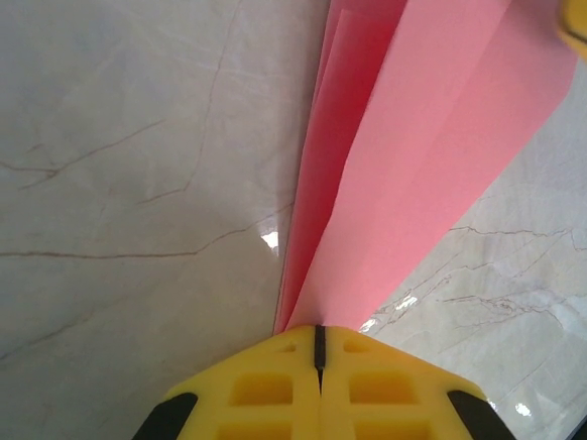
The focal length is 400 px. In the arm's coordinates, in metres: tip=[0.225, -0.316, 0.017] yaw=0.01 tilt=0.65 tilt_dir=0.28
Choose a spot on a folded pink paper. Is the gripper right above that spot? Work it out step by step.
Folded pink paper: at (403, 137)
Where the gripper would land: (313, 343)
Error right in the image: about 0.025 m
Error up in the image: about 0.048 m
Image right, in the arm's axes = (cos(yaw), sin(yaw)) = (cos(0.01), sin(0.01)) = (1.000, 0.010)
Image up, in the arm's axes = (-sin(yaw), cos(yaw)) = (-0.010, 1.000)
Move = error right * image right + error up * image up = 0.025 * (1.000, 0.010) + 0.048 * (-0.010, 1.000) = (0.025, 0.048) m
New position = tip + move = (0.225, -0.316) + (0.025, 0.048) = (0.250, -0.268) m
Distance to move = sqrt(0.025^2 + 0.048^2) = 0.054 m
Lined up (within 0.02 m)? 0.054 >= 0.02, so no
